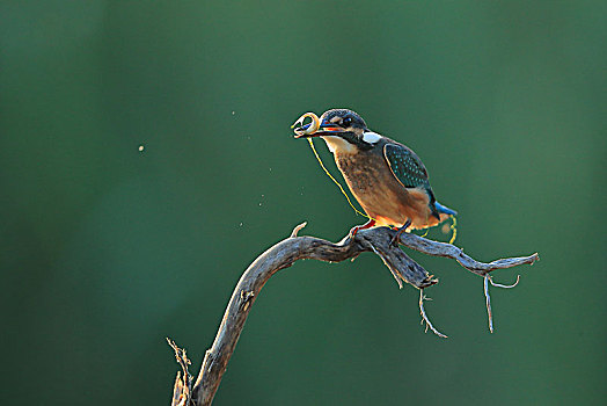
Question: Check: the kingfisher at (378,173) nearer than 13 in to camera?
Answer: no

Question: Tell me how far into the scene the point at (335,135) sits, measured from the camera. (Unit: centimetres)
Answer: Close to 75.3 cm.

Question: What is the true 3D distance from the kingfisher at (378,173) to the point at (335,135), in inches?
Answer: It comes to 1.9 in.

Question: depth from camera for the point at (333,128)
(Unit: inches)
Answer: It's 29.6 in away.

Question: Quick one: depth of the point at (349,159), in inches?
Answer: Maybe 30.3 in.

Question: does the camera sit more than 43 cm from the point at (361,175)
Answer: yes

